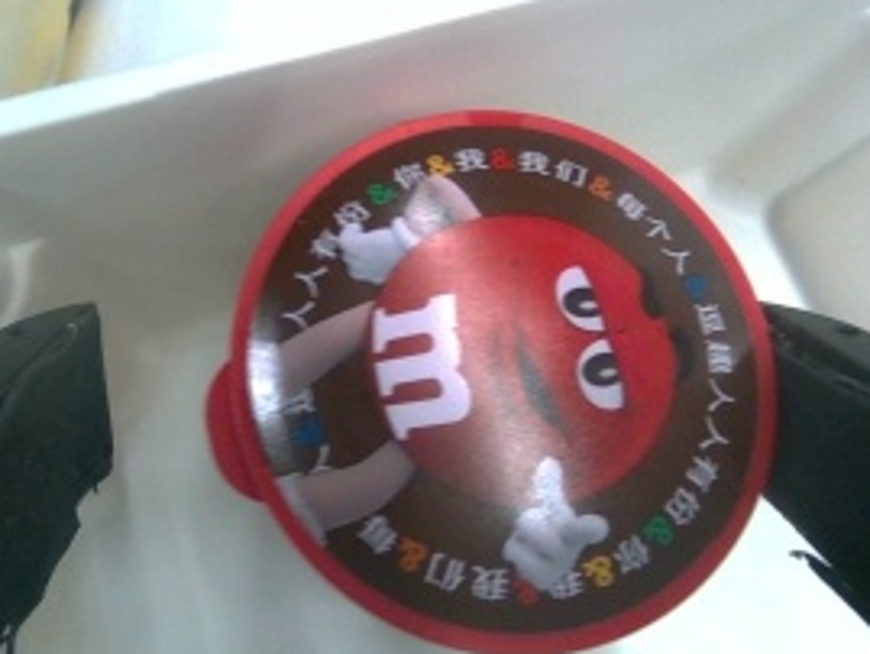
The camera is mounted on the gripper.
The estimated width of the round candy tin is 0.063 m.
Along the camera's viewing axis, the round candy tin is 0.078 m out.
